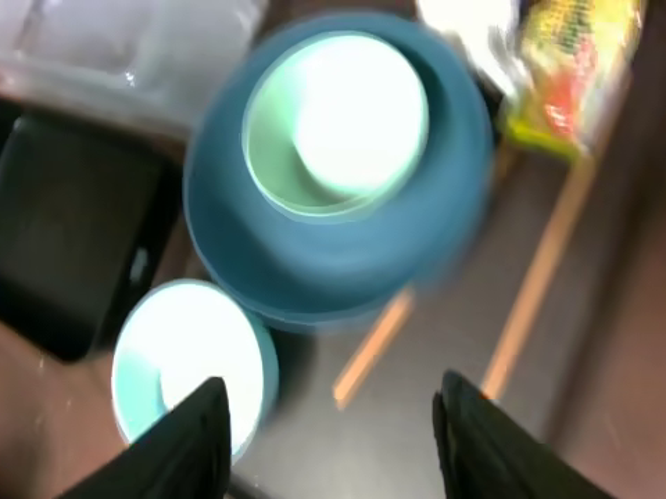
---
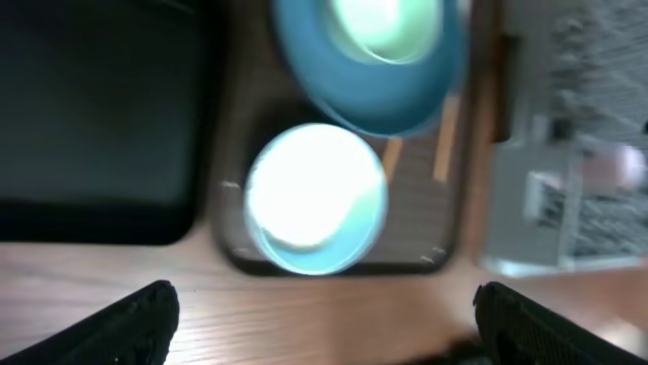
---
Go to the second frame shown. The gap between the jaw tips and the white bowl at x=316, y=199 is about 21cm.
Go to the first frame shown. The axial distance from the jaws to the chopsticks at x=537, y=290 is 16cm.
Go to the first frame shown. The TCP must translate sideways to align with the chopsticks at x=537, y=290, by 12cm right.
